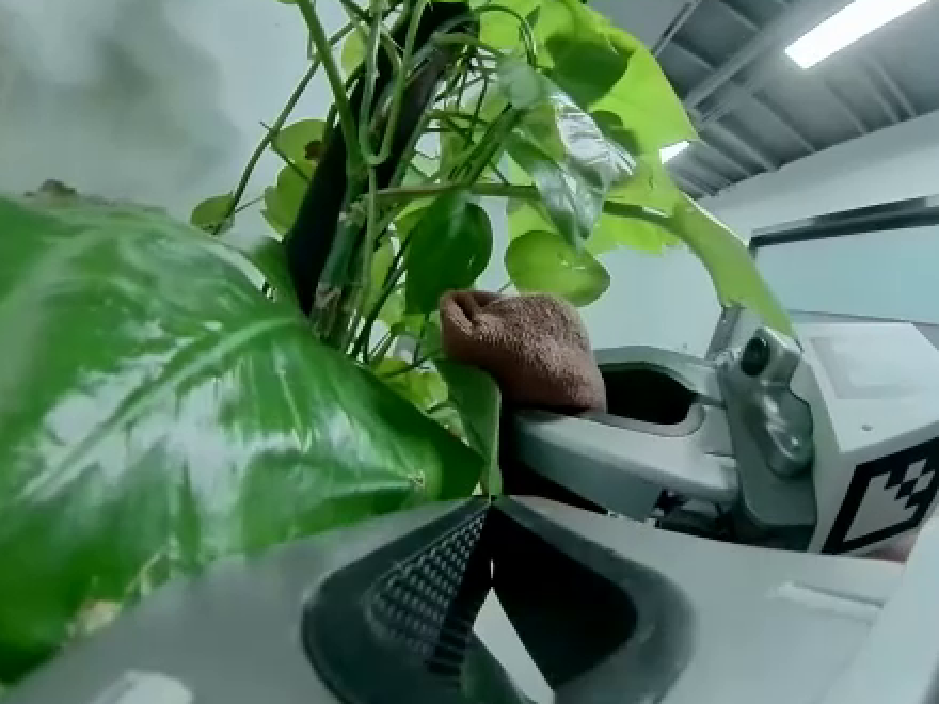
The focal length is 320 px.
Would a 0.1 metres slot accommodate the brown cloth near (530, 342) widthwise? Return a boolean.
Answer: True
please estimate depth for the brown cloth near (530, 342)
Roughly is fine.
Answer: About 11 centimetres
